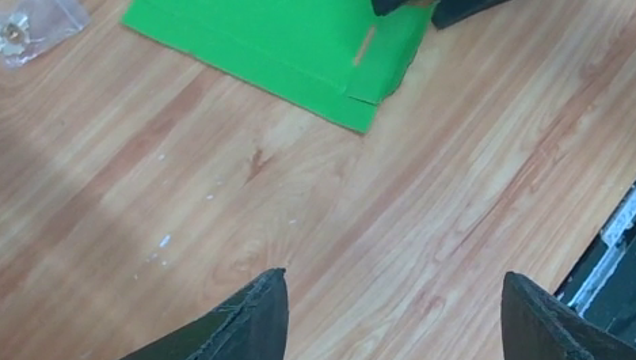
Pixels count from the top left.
Which one is less deep in the scene, the spot at pixel (362,340) or the spot at pixel (530,38)?
spot at pixel (362,340)
Q: distance between the spot at pixel (566,220) and the spot at pixel (530,38), in millimetres? No need to be exact. Just the number.
136
Distance between the spot at pixel (73,26) and the spot at pixel (345,234) please
Answer in millimetres. No need to be exact. Just the number.
222
Give me the range from the camera to the spot at pixel (492,234). Answer in millimetres. No need to be exact. Just the number.
378
